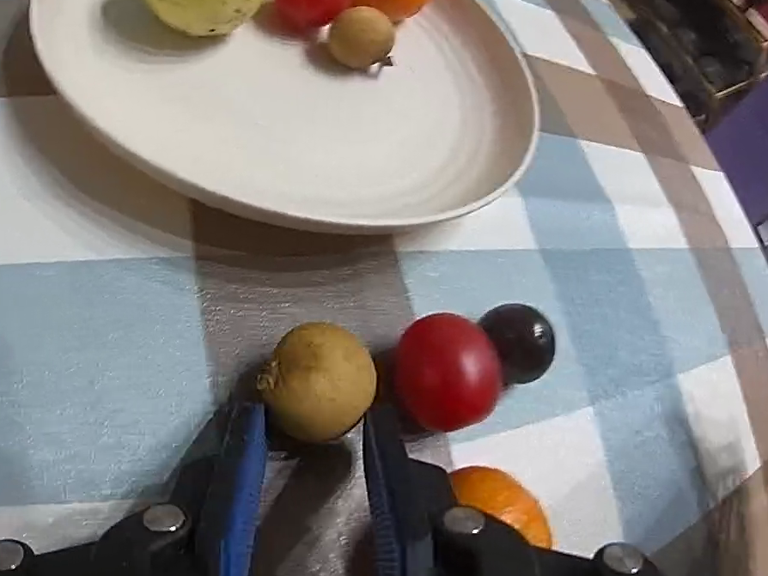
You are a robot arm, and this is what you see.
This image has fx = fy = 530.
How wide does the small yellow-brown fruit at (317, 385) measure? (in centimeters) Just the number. 2.8
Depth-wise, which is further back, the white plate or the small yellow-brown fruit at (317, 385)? white plate
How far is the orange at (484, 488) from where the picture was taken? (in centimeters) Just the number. 11.7
